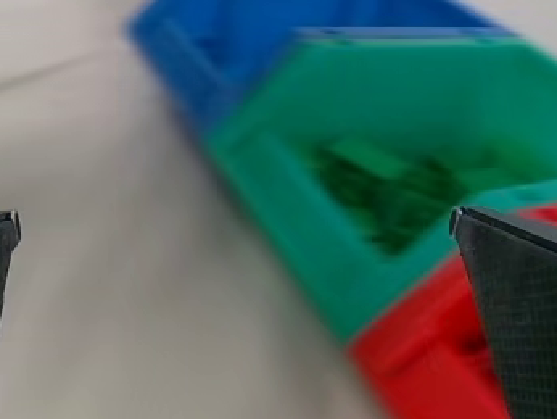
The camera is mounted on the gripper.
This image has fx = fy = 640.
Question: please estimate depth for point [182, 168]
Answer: approx. 12.6 inches

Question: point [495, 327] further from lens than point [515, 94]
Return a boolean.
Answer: false

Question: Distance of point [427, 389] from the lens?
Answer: approx. 8.0 inches

